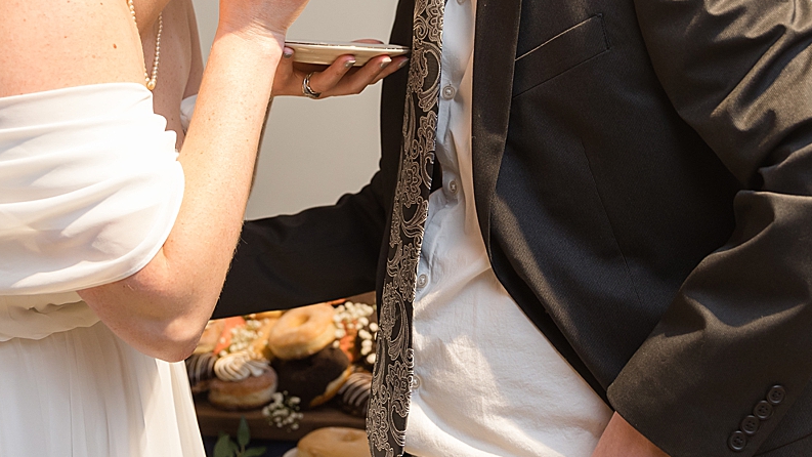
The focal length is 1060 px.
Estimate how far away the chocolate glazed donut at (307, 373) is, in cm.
246.5
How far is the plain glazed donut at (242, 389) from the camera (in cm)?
245.3
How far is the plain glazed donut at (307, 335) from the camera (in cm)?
249.6
